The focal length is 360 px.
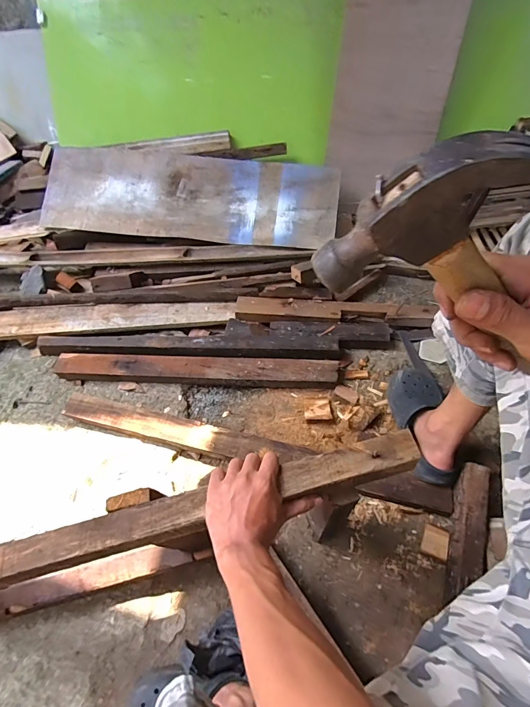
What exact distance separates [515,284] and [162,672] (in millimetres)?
773

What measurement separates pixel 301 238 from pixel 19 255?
915 mm

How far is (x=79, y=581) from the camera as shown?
663 millimetres

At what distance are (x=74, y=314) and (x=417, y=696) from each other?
109.5 centimetres

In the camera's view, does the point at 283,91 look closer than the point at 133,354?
No

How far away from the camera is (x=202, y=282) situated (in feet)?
3.511

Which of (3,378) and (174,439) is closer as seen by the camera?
(174,439)

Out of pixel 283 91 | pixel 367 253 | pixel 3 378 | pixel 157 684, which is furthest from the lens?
pixel 283 91

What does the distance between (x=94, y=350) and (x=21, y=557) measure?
60.4 cm

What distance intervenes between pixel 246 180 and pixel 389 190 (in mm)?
1058

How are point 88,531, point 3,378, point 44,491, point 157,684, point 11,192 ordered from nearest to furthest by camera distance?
point 88,531, point 157,684, point 44,491, point 3,378, point 11,192

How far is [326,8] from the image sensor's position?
104.8cm

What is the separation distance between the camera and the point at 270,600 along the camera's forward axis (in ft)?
1.013

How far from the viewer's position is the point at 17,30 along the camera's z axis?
4.212 ft

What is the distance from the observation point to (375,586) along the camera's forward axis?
0.708m

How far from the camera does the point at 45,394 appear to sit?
3.209ft

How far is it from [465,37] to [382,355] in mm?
971

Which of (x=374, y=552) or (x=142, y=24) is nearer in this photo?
(x=374, y=552)

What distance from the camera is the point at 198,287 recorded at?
1.068m

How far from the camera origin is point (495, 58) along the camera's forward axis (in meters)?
1.126

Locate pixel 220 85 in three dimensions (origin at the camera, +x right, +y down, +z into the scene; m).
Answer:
(-0.146, -0.873, 1.190)

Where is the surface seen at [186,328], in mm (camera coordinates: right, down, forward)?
(-228, -74, 1053)

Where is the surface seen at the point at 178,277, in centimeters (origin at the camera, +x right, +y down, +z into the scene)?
(-26.6, -23.4, 111.9)
